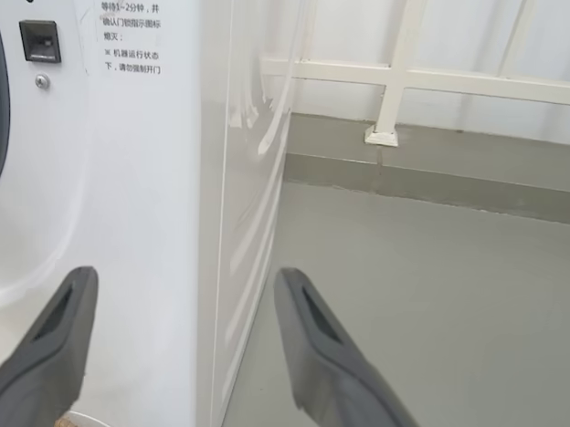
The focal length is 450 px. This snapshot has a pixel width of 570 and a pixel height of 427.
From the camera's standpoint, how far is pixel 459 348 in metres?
0.672

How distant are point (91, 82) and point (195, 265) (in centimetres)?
11.5

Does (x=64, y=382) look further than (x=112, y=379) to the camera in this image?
No

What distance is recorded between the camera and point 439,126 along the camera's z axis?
114.2 cm

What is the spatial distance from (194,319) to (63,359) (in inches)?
8.38

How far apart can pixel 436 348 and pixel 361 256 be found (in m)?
0.197

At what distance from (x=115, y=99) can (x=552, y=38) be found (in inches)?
39.89

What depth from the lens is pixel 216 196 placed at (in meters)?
0.257

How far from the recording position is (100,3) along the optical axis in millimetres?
179

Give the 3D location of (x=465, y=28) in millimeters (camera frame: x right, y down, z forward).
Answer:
(348, -368, 983)

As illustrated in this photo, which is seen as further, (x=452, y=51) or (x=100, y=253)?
(x=452, y=51)

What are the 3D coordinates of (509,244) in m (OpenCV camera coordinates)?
(0.384, 0.053, 0.904)

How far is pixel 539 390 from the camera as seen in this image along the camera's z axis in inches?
24.94

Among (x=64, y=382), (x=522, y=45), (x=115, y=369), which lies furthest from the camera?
(x=522, y=45)

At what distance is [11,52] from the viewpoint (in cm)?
21.6

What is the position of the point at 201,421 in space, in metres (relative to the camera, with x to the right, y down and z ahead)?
(-0.066, 0.167, 0.352)

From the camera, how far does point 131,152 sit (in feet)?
0.714

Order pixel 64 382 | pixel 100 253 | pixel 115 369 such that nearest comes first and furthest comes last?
pixel 64 382
pixel 100 253
pixel 115 369

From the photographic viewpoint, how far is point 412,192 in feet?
3.288

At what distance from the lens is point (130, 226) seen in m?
0.244

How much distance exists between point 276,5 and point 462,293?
58.7cm

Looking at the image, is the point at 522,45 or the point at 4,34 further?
the point at 522,45

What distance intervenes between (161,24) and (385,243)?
72.2cm
